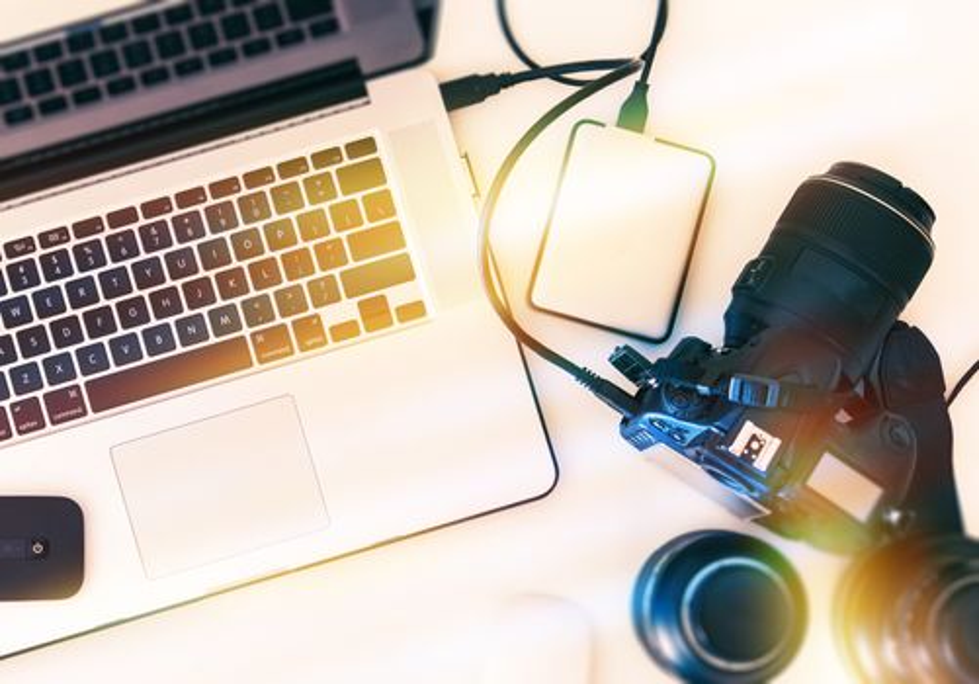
the keyboard key at (169, 374) depth estimate (mm) = 873
camera range to the camera lens at (837, 264) (mm) = 826
depth of the point at (112, 540) (mm) = 884
viewer distance to the point at (348, 63) (mm) = 808
the point at (851, 53) depth estimate (mm) = 908
the point at (468, 438) distance to camera (mm) = 875
line length the keyboard key at (169, 374) to the camera lens at (837, 264) (mm) = 359
